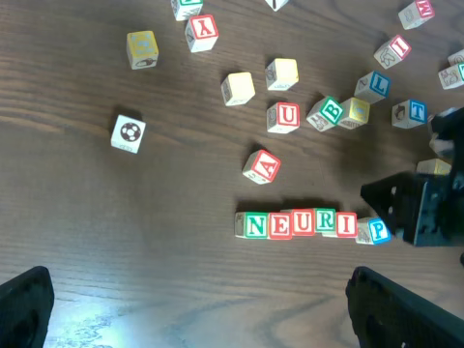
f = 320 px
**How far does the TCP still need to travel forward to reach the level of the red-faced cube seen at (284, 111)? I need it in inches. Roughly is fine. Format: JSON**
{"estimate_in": 12}

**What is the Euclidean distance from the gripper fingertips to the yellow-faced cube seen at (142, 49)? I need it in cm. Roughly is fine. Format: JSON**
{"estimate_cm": 32}

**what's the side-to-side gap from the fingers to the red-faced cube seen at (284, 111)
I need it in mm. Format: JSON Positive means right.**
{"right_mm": 108}

